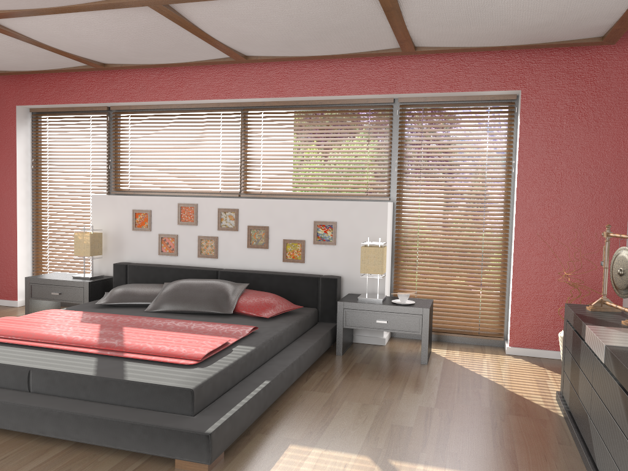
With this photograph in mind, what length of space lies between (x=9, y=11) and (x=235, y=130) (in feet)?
7.00

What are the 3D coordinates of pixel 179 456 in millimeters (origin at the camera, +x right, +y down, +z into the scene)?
(-584, 959, 2359)

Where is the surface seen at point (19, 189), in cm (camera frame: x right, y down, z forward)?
(-309, -48, 572)

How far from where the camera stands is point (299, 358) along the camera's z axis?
3.50m

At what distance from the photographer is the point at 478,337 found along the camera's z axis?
460 cm

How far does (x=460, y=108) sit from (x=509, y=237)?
3.79 feet

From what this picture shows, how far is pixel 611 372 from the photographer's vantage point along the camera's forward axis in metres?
2.25

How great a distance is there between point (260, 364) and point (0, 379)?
1388mm

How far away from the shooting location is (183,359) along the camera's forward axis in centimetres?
289

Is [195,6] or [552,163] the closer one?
[195,6]

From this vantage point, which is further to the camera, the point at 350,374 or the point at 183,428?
the point at 350,374

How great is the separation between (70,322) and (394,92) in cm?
303

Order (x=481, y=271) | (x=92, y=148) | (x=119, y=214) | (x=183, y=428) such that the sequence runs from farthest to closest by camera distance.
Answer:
(x=92, y=148) → (x=119, y=214) → (x=481, y=271) → (x=183, y=428)

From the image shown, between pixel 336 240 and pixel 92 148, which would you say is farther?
pixel 92 148

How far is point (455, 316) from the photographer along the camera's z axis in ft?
15.3

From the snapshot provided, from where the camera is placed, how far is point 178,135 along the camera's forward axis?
534 centimetres

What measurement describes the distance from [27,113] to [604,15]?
17.7ft

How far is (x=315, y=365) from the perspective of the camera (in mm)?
3955

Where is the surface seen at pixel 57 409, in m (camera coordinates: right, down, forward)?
(-1.20, 0.81, 2.54)

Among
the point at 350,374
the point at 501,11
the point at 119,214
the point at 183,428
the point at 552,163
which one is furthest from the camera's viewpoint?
the point at 119,214

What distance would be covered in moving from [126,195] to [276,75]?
201 centimetres

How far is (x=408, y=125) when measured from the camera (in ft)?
15.4

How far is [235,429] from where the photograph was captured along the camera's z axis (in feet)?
8.35
